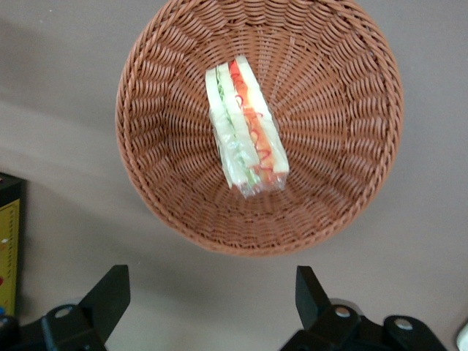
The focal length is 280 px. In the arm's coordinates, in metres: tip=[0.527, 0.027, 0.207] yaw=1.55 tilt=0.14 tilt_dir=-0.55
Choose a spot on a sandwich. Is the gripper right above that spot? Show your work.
Sandwich: pixel (245, 128)
Spot straight below the gripper: (236, 174)
Gap right in the image ≈ 0.015 m
Gap up in the image ≈ 0.069 m
Image right, in the arm's axes = (cos(yaw), sin(yaw)) = (cos(1.55), sin(1.55)) = (0.021, 1.000)
Image up, in the arm's axes = (-sin(yaw), cos(yaw)) = (-1.000, 0.021)
Move = gap right × image right + gap up × image up = 0.015 × (0.021, 1.000) + 0.069 × (-1.000, 0.021) = (-0.069, 0.016) m
Goal = tip + move = (0.527, 0.027) + (-0.069, 0.016) = (0.458, 0.043) m
Distance to move = √((-0.069)² + 0.016²) = 0.071 m
Lined up (within 0.02 m)? 0.071 ≥ 0.02, so no
